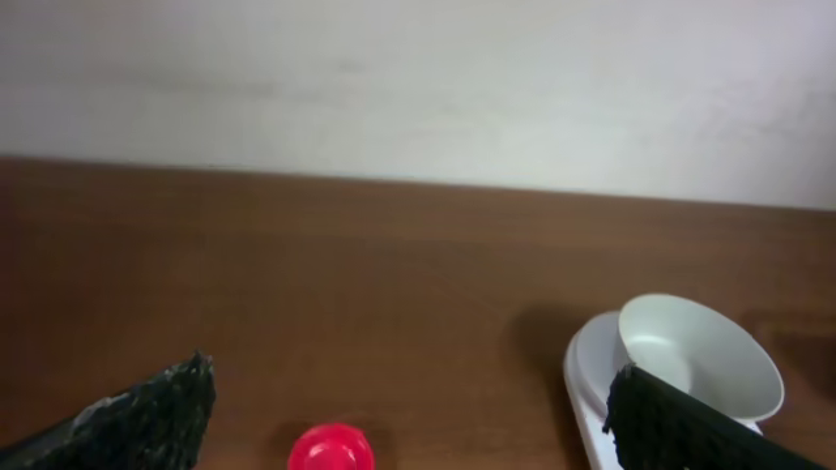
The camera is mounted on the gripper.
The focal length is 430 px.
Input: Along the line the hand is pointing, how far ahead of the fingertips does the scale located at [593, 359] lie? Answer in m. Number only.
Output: 0.218
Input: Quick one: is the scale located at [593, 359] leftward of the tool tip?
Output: No
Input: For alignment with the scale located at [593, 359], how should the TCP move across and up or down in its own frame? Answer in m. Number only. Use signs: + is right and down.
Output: (0.156, 0.192)
